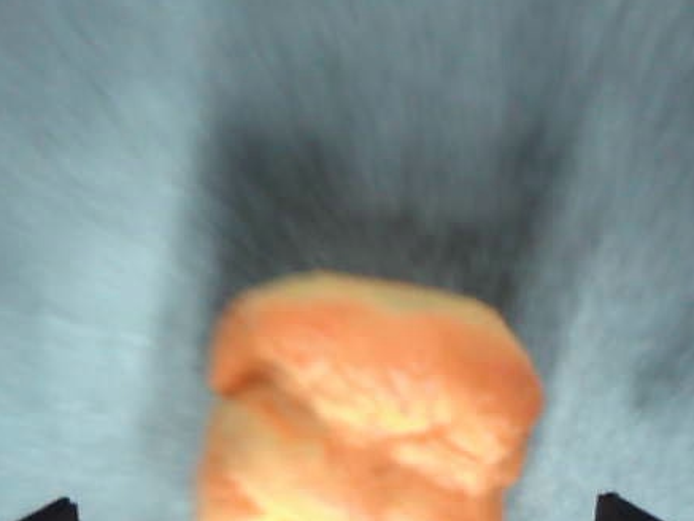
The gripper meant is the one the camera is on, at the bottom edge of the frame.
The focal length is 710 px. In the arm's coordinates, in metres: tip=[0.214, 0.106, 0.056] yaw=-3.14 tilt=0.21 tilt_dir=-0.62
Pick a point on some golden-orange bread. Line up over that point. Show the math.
Golden-orange bread: pixel (356, 494)
Spot straight below the gripper: (342, 519)
Offset right in the image ≈ 0.003 m
Offset up in the image ≈ 0.005 m
Image right, in the arm's axes = (cos(yaw), sin(yaw)) = (cos(-3.14), sin(-3.14)) = (-1.000, -0.002)
Image up, in the arm's axes = (-sin(yaw), cos(yaw)) = (0.002, -1.000)
Move = offset right × image right + offset up × image up = 0.003 × (-1.000, -0.002) + 0.005 × (0.002, -1.000) = (-0.003, -0.005) m
New position = tip + move = (0.214, 0.106) + (-0.003, -0.005) = (0.211, 0.101) m
Distance to move = √((-0.003)² + (-0.005)²) = 0.006 m
Lined up already (within 0.02 m)? 0.006 < 0.02, so yes
